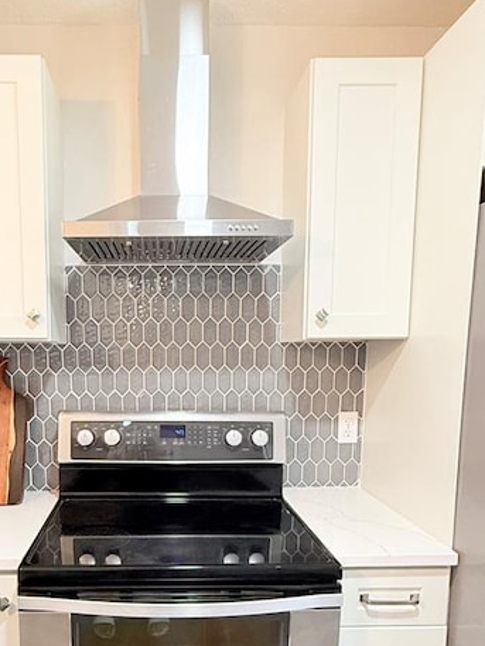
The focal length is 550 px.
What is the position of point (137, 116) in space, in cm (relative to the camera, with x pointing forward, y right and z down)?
(185, -34, -63)

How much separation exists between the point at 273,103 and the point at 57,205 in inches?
32.1

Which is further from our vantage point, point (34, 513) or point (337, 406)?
point (337, 406)

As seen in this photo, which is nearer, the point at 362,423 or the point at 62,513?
the point at 62,513

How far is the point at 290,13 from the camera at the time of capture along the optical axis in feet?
6.55

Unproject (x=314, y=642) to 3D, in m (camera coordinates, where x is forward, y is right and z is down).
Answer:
(1.26, 0.18, 0.78)

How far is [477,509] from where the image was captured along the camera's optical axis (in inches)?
52.8

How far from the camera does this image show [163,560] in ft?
4.06

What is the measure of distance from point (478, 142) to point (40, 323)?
3.95ft

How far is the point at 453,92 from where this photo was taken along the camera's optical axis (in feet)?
5.32

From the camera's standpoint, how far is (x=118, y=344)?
1.91 m

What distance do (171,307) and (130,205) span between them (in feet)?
1.49

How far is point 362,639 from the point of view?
4.44 feet

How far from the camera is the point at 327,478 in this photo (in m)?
2.02

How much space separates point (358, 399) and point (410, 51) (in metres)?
1.17

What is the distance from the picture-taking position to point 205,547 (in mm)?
1357

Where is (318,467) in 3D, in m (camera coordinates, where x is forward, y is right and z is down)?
(2.02, 0.28, 0.54)

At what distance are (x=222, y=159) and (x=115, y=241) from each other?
644 millimetres

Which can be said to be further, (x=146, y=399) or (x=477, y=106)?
(x=146, y=399)

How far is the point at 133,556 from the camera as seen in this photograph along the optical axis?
49.5 inches

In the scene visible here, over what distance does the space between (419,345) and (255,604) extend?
90 centimetres
